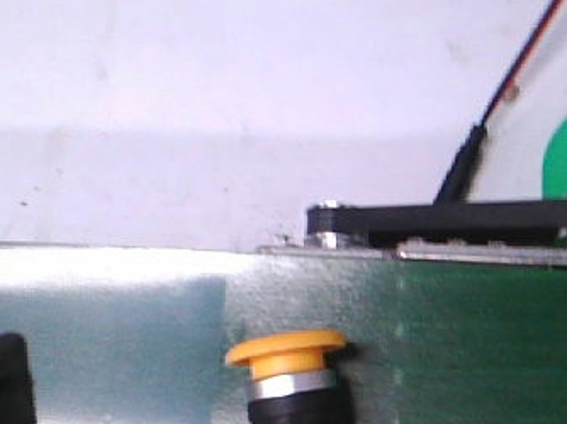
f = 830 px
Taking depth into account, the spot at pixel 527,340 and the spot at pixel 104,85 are 23.4 cm apart.
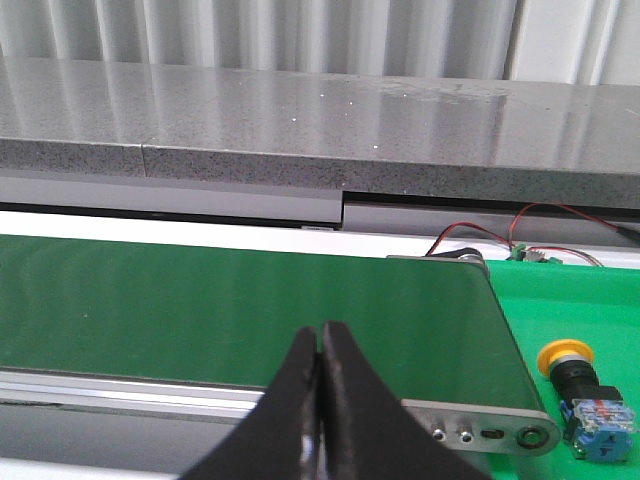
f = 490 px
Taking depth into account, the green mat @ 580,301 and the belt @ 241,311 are 32.2 cm apart.
